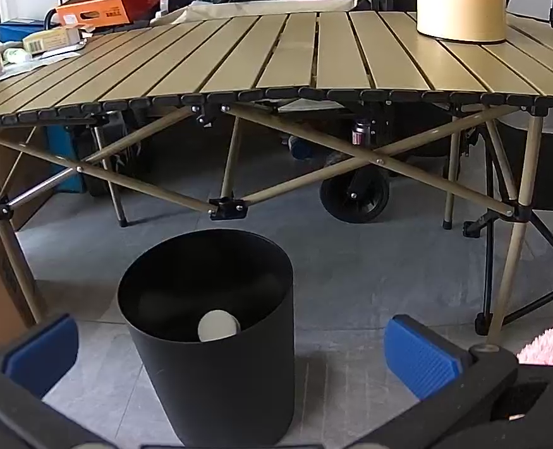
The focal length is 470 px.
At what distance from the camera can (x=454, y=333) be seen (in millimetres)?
815

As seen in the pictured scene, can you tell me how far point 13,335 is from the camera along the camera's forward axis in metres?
0.835

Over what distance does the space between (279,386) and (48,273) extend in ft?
2.399

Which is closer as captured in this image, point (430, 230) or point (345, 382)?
point (345, 382)

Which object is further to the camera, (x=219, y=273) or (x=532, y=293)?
(x=532, y=293)

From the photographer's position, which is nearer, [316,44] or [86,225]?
[316,44]

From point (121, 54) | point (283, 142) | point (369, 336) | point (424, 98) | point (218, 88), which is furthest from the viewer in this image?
point (283, 142)

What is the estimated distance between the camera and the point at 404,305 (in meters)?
0.892

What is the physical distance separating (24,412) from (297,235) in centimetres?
105.4

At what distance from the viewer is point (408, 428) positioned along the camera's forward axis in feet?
0.212

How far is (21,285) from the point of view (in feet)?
2.537

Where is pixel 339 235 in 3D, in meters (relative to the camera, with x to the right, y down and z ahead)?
(0.148, 0.027, 1.100)

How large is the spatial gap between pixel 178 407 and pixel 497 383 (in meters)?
0.568

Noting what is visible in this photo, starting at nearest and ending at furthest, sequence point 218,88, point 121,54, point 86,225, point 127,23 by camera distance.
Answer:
1. point 218,88
2. point 121,54
3. point 127,23
4. point 86,225

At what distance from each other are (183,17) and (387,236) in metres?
0.682

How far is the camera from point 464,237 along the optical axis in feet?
3.448

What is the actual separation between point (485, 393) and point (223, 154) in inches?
58.86

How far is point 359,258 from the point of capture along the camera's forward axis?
3.355 feet

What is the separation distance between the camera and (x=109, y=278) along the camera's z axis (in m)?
1.024

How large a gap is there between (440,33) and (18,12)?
1.564 m

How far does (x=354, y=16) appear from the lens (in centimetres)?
82.9

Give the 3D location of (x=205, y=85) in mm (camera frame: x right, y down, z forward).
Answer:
(-75, -150, 489)

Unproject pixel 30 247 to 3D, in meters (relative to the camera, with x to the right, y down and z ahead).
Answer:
(-0.663, 0.066, 1.148)
